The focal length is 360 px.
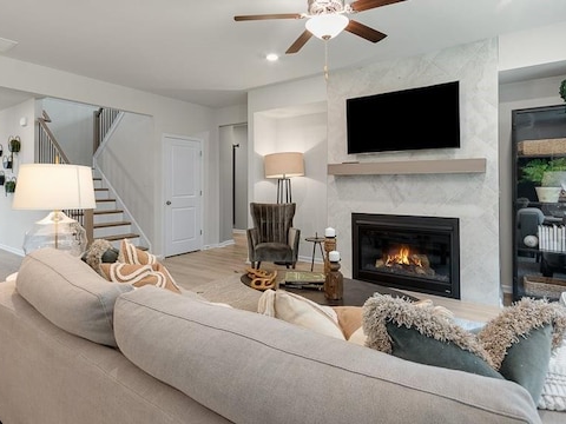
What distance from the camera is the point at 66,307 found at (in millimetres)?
1070

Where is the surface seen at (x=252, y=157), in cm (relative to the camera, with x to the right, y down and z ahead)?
(-45, -81, 526)

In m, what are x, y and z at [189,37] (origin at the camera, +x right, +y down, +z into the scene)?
(-0.88, -1.63, 3.29)

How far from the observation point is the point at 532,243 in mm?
3383

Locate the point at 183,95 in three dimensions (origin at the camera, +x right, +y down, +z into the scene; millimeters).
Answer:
(-1538, -1782, 5405)

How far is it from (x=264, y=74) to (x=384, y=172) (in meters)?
1.92

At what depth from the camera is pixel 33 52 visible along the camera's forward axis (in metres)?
3.58

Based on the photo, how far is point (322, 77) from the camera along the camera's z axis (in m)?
4.50

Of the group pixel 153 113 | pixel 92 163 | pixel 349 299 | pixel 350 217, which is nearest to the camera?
pixel 349 299

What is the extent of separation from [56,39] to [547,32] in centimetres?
446

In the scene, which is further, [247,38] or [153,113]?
[153,113]

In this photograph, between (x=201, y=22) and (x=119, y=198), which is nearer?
(x=201, y=22)

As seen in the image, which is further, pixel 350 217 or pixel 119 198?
pixel 119 198

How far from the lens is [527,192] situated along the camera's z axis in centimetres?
337

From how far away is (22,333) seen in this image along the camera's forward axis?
1.22 m

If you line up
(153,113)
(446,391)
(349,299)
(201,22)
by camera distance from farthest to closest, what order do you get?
(153,113)
(201,22)
(349,299)
(446,391)

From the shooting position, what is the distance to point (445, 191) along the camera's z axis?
3.72 metres

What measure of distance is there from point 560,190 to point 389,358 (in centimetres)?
339

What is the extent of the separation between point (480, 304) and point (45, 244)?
3.71 meters

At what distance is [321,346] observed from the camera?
0.73 metres

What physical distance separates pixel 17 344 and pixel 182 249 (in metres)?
4.70

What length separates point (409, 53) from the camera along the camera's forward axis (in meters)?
3.79

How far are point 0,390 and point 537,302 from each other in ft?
6.25
